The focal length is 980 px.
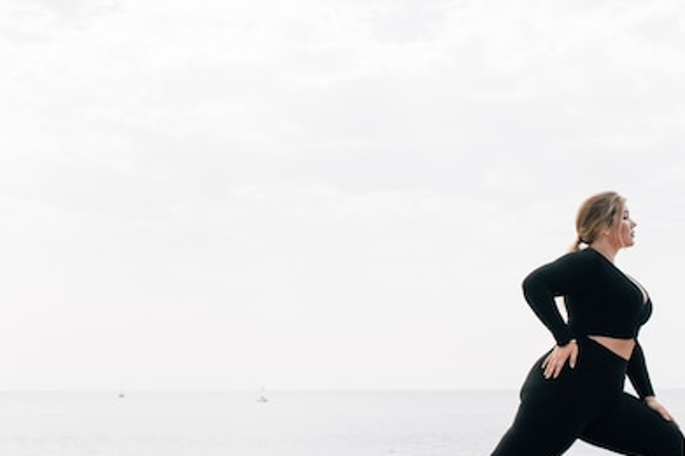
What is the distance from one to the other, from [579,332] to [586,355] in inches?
4.9

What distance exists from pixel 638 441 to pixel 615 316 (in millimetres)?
579

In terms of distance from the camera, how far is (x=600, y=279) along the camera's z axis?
14.3 feet

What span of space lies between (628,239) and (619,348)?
51 cm

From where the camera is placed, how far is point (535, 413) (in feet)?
14.1

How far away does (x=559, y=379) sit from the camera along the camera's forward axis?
4.30 meters

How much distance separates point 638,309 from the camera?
4418 mm

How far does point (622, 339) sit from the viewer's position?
14.5 feet

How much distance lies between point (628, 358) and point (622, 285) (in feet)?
1.19

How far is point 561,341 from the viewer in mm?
4306

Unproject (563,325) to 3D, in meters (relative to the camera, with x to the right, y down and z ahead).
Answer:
(0.99, 0.43, 4.31)

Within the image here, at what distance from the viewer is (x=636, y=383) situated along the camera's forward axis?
15.2 ft

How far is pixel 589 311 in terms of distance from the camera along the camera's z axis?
14.4ft

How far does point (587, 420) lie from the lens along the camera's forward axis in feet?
14.1

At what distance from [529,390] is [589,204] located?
91cm

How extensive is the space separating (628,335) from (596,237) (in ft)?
1.56

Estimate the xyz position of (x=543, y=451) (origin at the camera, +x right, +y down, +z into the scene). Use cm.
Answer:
(90, 100, 430)

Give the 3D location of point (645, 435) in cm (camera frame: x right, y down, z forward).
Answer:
(138, 95, 435)
